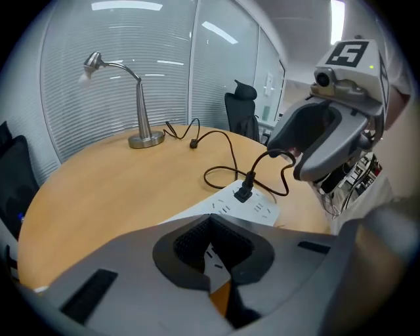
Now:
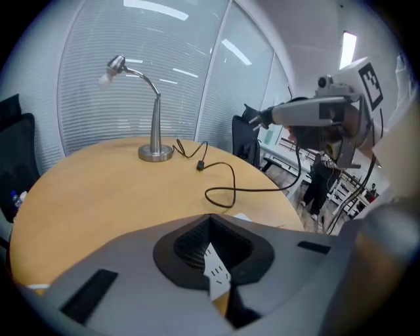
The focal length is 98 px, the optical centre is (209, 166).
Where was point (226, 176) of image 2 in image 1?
[222, 150]
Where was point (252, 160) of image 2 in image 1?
[252, 136]
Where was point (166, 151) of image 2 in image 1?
[156, 135]
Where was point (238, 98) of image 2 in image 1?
[227, 77]
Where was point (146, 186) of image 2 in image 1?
[137, 170]
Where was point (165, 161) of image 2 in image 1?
[157, 145]
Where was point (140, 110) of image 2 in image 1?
[127, 104]
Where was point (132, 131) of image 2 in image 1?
[124, 126]
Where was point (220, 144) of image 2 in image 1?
[216, 125]
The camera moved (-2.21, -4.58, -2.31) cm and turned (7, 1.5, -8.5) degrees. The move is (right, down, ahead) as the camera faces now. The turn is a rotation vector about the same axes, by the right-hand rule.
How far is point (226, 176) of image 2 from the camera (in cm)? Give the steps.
Same point in image 1: (222, 150)
Lens distortion: small
With the camera's turn undone = (222, 150) rotated by (-7, -1.5, 8.5) degrees = (221, 164)
Shift in y = 164 - 176 = -12 px
Pixels from centre = 164 - 166 = -2 px
Depth = (focal length · move down - pixels from centre · move ahead) / shift = (98 · (-4.58) - (-2) · (-2.31)) / (-12) = (-448.84 - 4.62) / (-12) = -453.46 / (-12) = 37.8 cm
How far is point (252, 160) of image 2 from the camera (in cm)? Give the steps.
Same point in image 1: (252, 136)
Lens distortion: small
With the camera's turn undone = (252, 136) rotated by (-7, -1.5, 8.5) degrees = (251, 155)
Shift in y = 155 - 160 = -5 px, too small to triangulate
Depth ≈ 98.0 cm
